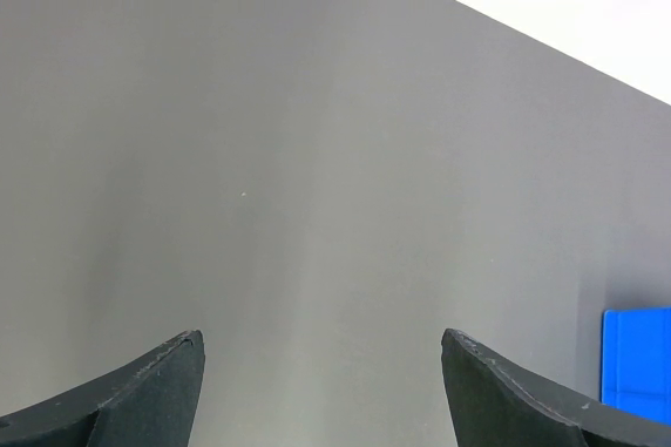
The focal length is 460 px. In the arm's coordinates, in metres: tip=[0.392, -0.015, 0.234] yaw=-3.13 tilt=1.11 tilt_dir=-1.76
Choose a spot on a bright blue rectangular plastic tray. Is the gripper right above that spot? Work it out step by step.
Bright blue rectangular plastic tray: pixel (644, 381)
Where the gripper would land: (222, 361)
Gap right in the picture ≈ 0.394 m
Gap up in the picture ≈ -0.019 m
Picture right, in the arm's axes = (cos(yaw), sin(yaw)) = (cos(-3.13), sin(-3.13)) = (-1.000, -0.012)
Picture up, in the arm's axes = (-sin(yaw), cos(yaw)) = (0.012, -1.000)
Move = gap right × picture right + gap up × picture up = 0.394 × (-1.000, -0.012) + (-0.019) × (0.012, -1.000) = (-0.394, 0.014) m
New position = tip + move = (0.392, -0.015) + (-0.394, 0.014) = (-0.002, -0.001) m
Length of the move = √((-0.394)² + 0.014²) = 0.394 m
Lined up (within 0.02 m)? 0.394 ≥ 0.02, so no
